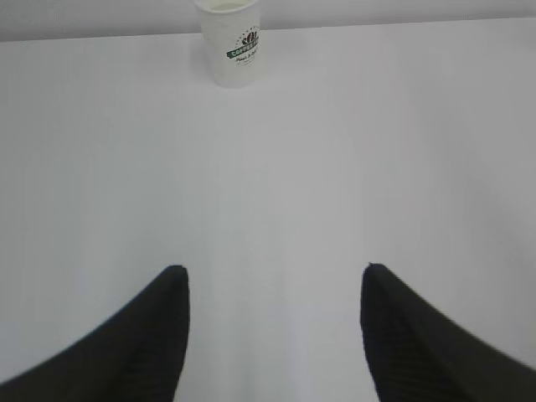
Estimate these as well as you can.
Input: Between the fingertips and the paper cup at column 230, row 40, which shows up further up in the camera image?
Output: The paper cup at column 230, row 40.
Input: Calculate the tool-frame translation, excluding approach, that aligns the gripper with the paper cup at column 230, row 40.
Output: 1.9in left, 2.3in up.
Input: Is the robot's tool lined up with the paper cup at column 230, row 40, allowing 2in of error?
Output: No.
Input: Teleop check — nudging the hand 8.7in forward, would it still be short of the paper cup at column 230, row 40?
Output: Yes.
